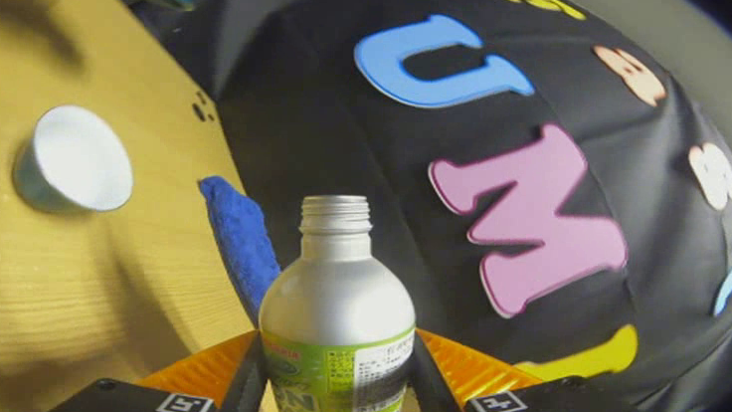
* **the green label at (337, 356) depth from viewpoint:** 4 in
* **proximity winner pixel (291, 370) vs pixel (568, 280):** pixel (291, 370)
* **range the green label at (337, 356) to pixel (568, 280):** 23 in
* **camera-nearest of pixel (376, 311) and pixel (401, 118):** pixel (376, 311)
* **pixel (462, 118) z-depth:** 22 in
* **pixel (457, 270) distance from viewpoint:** 21 in
